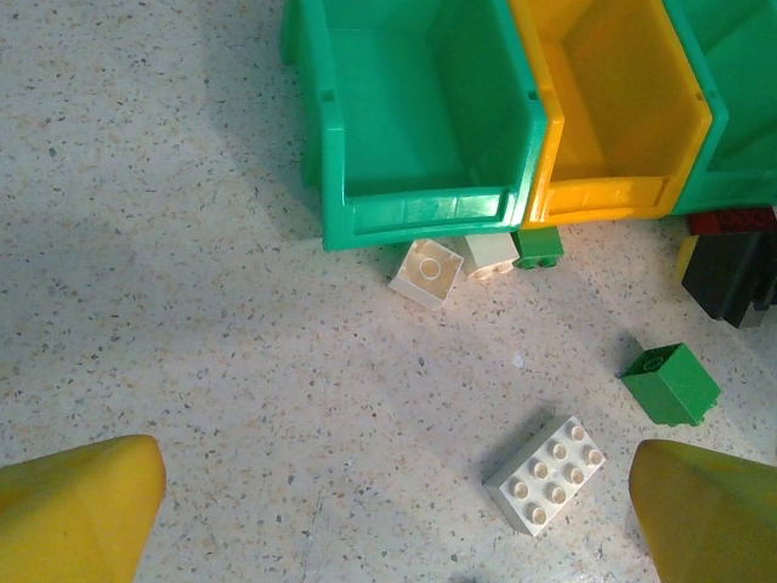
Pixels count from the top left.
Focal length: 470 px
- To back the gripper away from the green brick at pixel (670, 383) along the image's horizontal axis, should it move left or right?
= left
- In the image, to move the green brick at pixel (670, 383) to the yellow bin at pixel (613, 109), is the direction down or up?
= up
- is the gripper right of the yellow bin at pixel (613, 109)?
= No.
